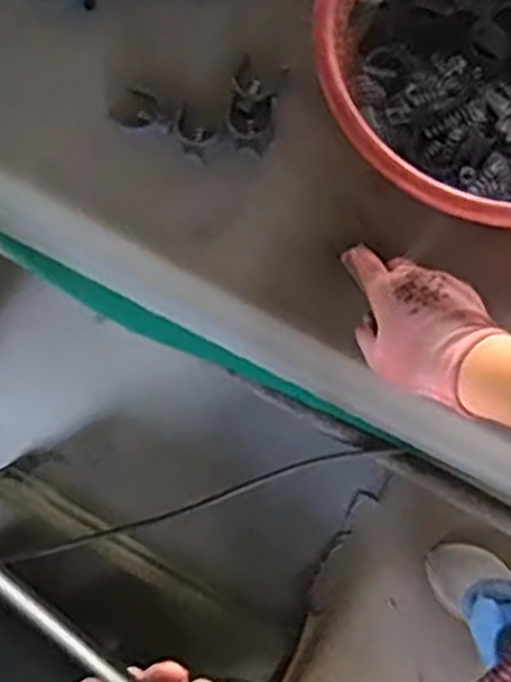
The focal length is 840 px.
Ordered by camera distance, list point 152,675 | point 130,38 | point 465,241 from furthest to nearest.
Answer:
point 130,38, point 465,241, point 152,675

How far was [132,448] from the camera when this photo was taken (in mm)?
1421

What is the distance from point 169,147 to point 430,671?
3.110 feet

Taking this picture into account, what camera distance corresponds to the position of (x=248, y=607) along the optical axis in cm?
134.2

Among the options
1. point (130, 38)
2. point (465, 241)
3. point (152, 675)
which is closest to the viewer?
point (152, 675)

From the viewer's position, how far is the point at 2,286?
5.036 feet

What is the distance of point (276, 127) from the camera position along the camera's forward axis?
2.288 ft

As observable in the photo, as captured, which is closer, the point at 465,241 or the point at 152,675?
the point at 152,675

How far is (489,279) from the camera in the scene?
652mm

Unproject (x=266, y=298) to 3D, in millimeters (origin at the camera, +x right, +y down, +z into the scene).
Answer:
(11, -34, 679)

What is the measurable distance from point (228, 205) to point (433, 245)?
16.8 cm

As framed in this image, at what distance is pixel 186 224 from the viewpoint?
0.687 metres

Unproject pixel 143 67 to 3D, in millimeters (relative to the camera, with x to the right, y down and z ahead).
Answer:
(-91, -231, 731)

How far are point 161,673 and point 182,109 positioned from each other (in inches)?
18.54

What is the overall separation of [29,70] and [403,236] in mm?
352

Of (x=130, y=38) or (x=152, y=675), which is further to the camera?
(x=130, y=38)

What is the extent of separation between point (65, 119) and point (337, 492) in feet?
2.808

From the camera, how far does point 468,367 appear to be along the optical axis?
20.08 inches

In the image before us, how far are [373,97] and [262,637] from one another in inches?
35.34

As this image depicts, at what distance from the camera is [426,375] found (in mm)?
554

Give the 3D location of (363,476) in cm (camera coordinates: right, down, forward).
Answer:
(18.1, 22.2, 136.2)

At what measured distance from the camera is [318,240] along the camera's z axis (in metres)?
0.673
